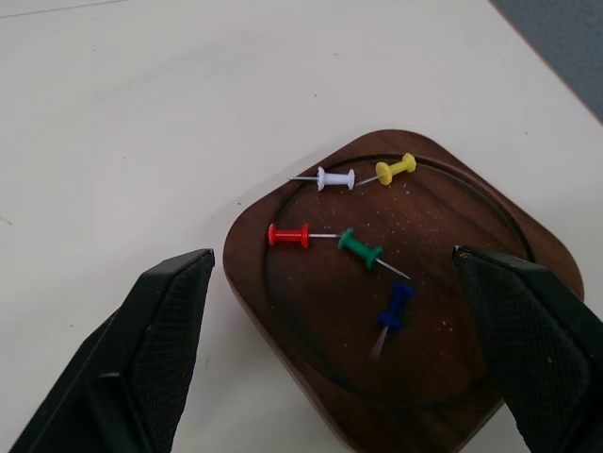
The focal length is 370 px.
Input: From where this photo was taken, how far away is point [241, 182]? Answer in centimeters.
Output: Approximately 15.9 cm.
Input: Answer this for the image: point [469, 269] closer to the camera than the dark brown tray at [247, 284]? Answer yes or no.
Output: Yes
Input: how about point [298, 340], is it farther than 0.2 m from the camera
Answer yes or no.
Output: No
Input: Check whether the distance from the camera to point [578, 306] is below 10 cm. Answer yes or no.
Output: Yes
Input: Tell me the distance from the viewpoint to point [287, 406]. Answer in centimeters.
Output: Looks like 11.0 cm.
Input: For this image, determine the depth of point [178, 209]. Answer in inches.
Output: It's 5.9 in away.
